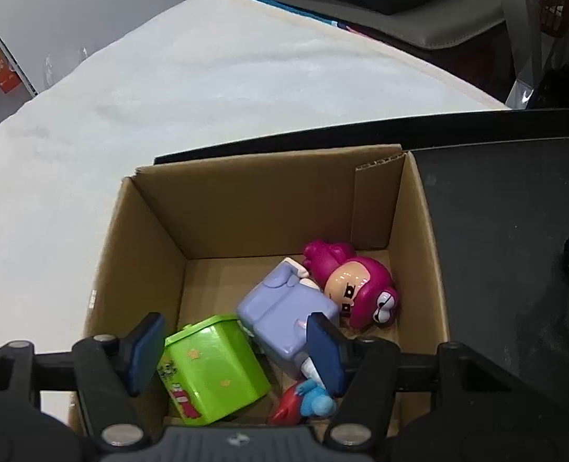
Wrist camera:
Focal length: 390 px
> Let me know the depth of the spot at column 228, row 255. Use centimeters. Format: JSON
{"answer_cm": 25.3}
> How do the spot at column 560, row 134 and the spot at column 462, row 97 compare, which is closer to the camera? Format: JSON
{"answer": "spot at column 560, row 134"}
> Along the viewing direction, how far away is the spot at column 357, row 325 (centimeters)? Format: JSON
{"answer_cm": 19.8}
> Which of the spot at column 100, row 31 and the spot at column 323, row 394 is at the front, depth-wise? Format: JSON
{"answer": "spot at column 323, row 394"}
